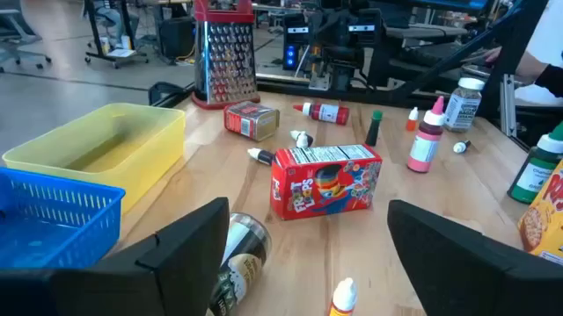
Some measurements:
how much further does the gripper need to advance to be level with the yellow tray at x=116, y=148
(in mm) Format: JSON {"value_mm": 276}
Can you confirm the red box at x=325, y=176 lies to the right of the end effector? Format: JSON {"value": true}
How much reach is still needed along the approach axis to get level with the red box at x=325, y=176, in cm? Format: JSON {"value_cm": 17.8}
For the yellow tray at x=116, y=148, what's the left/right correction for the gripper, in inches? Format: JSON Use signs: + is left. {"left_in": 9.5}
